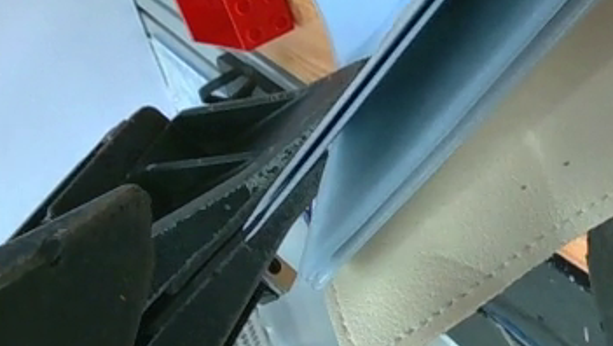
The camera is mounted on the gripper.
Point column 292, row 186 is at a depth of 7.4 in.
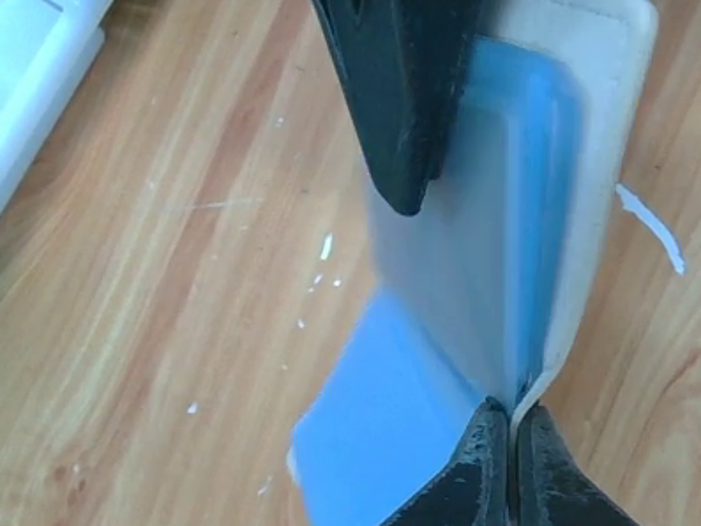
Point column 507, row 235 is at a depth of 5.0 in.
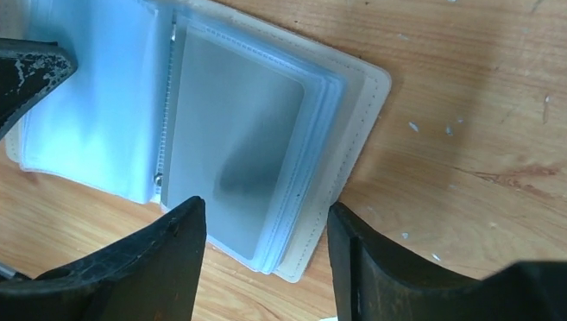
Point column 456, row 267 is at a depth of 5.6 in.
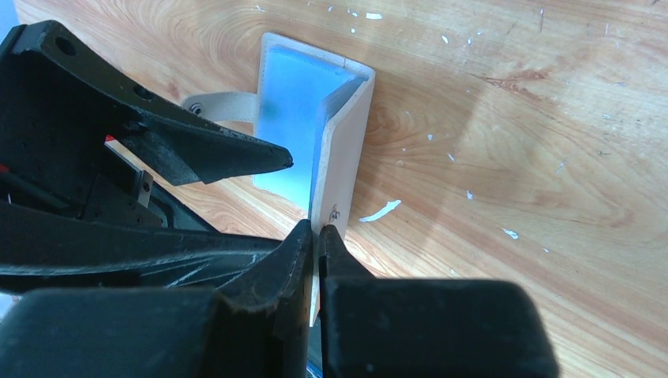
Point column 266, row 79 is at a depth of 8.3 in.
